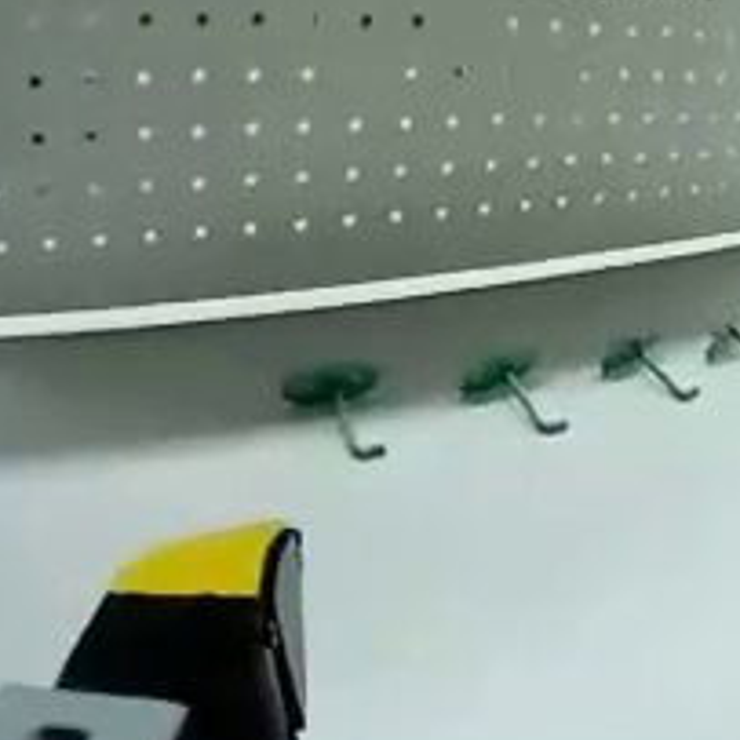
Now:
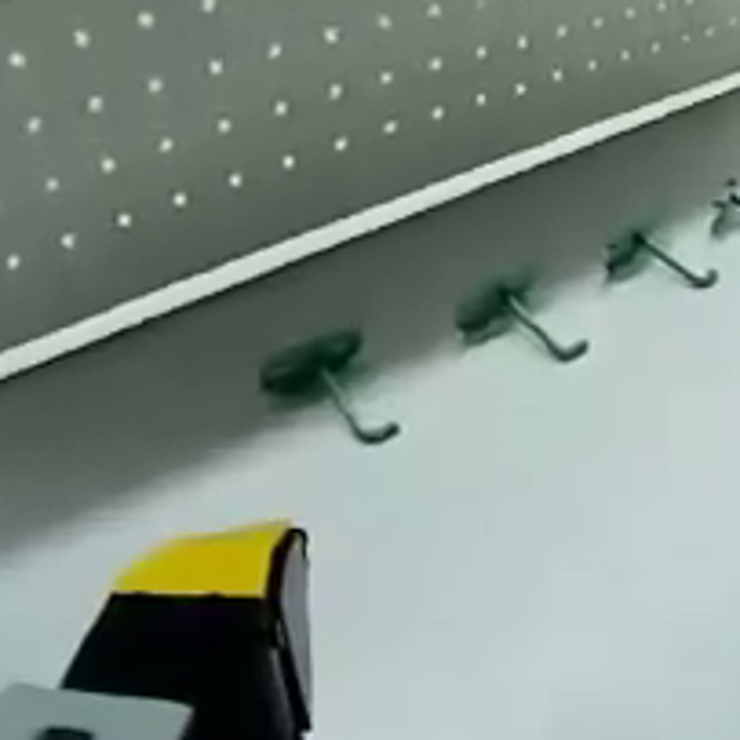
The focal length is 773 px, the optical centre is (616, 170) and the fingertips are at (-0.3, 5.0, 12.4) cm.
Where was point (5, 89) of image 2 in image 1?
[127, 98]
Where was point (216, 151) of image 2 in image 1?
[290, 196]
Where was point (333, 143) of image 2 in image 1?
[389, 214]
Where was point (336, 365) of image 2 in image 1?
[350, 393]
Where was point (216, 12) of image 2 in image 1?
[313, 82]
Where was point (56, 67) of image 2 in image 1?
[172, 92]
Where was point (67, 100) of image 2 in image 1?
[176, 121]
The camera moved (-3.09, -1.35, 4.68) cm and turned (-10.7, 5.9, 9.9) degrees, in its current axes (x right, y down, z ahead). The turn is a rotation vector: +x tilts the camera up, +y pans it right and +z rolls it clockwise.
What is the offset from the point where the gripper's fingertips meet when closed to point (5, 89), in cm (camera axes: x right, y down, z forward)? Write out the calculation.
Match in image 1: (127, 98)
Lens distortion: too large to triangulate
Depth ≈ 20.7 cm
Right of the camera ≈ -21.4 cm
Down from the camera ≈ -2.8 cm
From the fingertips = (right, down, depth) − fingertips = (-21.4, -2.8, 20.7) − (-0.3, 5.0, 12.4) = (-21.1, -7.8, 8.3) cm
Between the fingers? no
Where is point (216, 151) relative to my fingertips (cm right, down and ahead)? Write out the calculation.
Match in image 1: (290, 196)
Lens distortion: too large to triangulate
Depth ≈ 28.4 cm
Right of the camera ≈ -16.2 cm
Down from the camera ≈ -0.8 cm
From the fingertips = (right, down, depth) − fingertips = (-16.2, -0.8, 28.4) − (-0.3, 5.0, 12.4) = (-15.9, -5.8, 16.0) cm
Between the fingers? no
